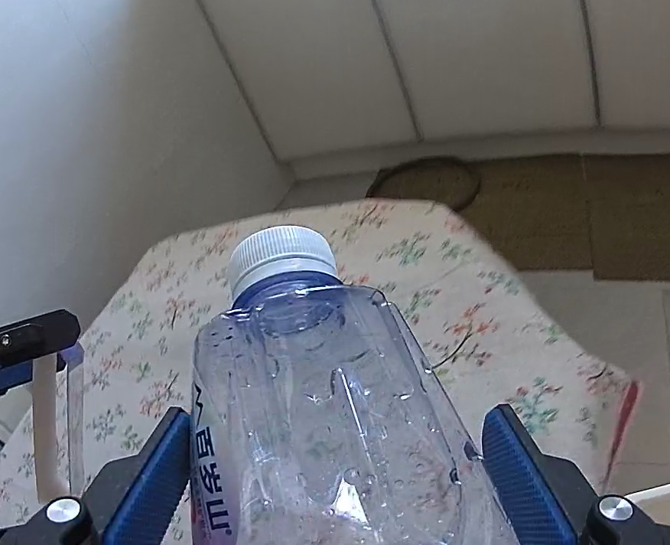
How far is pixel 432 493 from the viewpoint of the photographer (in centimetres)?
9.2

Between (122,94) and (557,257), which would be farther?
(122,94)

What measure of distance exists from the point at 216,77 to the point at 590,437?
3.425ft

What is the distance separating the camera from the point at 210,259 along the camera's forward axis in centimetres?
56.5

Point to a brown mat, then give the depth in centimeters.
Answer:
(656, 218), 70.1 centimeters

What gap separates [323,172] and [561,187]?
1.980 ft

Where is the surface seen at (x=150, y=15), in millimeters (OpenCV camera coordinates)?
(-386, -543, 831)

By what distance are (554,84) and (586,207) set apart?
25.1 centimetres

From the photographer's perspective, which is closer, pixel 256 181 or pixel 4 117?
pixel 4 117

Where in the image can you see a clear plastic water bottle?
(350, 494)

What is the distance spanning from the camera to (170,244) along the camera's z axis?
0.673 m

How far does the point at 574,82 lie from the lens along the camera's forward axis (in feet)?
2.569

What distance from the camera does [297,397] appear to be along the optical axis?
95 millimetres

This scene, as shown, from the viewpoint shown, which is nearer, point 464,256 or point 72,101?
point 464,256

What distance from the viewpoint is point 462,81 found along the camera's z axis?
2.894 feet

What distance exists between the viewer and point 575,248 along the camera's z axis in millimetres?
730

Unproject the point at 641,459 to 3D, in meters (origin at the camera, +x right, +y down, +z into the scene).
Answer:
(0.363, 0.216, 0.439)

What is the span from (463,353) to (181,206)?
75.2cm

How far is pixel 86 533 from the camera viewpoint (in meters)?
0.065
